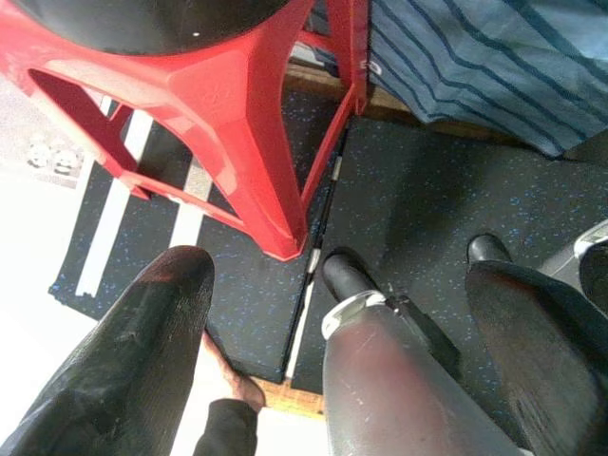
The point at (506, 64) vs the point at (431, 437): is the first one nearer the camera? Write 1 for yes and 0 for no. 0
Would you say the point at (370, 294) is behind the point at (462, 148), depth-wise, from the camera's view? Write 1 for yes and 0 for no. 0
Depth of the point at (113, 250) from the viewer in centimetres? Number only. 67.6
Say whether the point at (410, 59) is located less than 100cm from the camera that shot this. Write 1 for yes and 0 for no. 1
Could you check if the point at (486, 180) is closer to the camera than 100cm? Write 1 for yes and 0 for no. 1
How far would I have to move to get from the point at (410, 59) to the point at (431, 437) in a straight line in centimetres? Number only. 44.3
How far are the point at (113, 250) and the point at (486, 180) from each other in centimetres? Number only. 65.5
